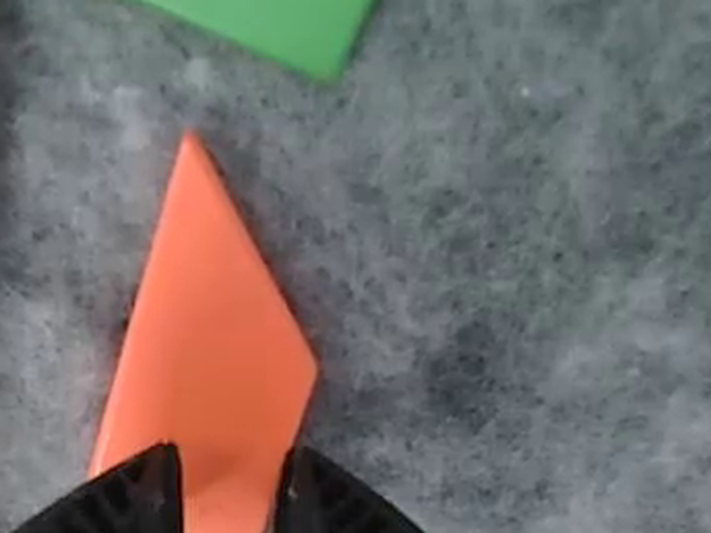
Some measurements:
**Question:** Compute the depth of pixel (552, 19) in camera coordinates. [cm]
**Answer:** 12.4 cm

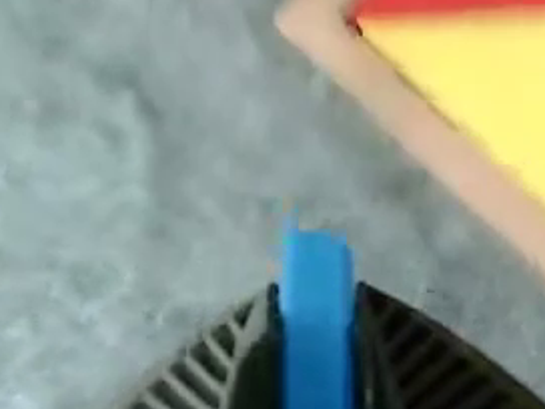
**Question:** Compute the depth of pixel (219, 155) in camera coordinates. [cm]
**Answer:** 19.5 cm

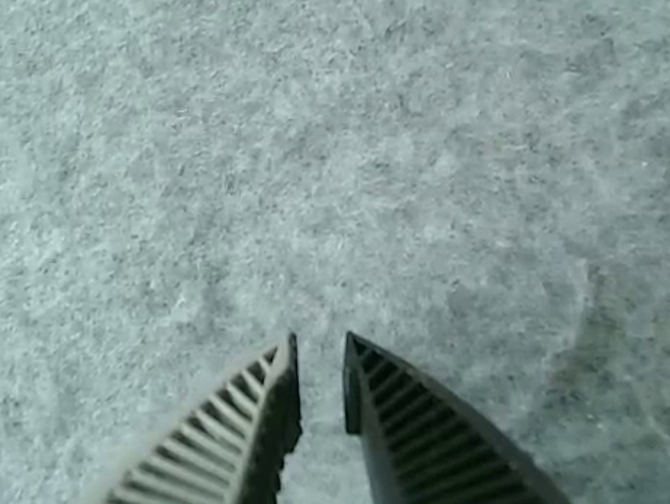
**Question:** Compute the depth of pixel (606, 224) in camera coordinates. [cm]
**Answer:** 15.7 cm

